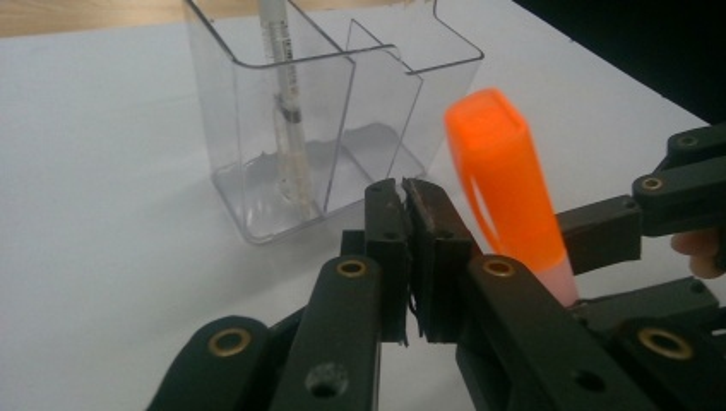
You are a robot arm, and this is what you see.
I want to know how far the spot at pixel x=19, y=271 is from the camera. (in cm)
Close to 16.1 cm.
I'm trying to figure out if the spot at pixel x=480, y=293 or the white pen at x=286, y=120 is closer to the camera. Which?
The spot at pixel x=480, y=293 is closer.
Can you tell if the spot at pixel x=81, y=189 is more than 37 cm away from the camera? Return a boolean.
False
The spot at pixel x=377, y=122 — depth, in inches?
Roughly 6.7 in from the viewpoint.
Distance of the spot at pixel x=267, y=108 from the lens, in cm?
Its depth is about 12.8 cm.
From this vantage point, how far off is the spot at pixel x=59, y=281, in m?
Looks like 0.161 m.
